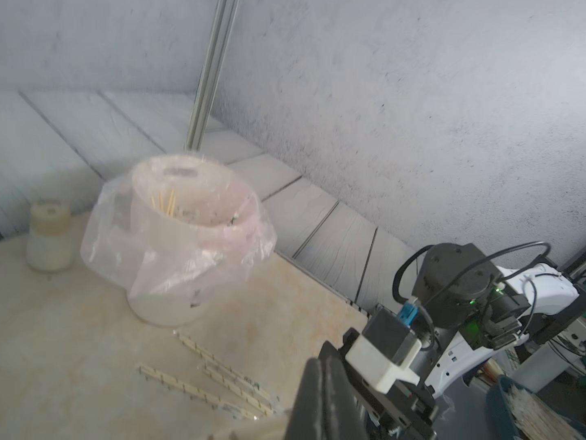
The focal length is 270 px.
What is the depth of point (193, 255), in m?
0.378
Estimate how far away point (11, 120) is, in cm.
42.4
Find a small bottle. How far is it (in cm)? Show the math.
Position in the image: (50, 242)
Opposite edges: (49, 271), (56, 200)
Apparent span = sqrt((56 - 49)**2 + (271 - 200)**2) = 71 px
Real span ~ 12.0 cm
Depth = focal length * real span / apparent span = 270 * 12.0 / 71 = 45.6 cm
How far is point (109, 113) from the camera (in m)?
0.562
